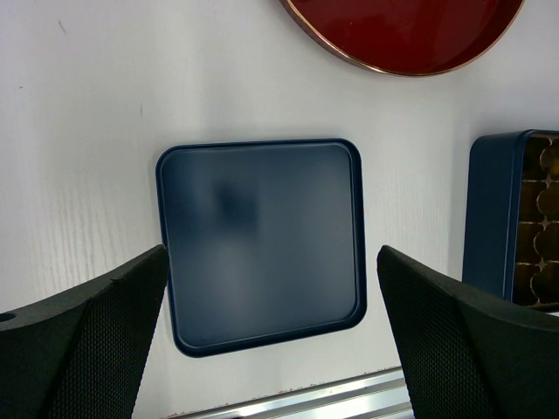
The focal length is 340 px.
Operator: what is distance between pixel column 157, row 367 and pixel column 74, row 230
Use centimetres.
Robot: Close to 13.6 centimetres.
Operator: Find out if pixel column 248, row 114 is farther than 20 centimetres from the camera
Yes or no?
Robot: yes
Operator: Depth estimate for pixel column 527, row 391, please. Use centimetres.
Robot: I'd say 6.5 centimetres.
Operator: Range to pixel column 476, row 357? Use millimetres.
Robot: It's 78 millimetres away.
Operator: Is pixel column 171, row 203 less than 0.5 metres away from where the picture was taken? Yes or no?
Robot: yes
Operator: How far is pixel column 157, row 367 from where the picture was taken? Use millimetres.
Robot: Depth: 296 millimetres.
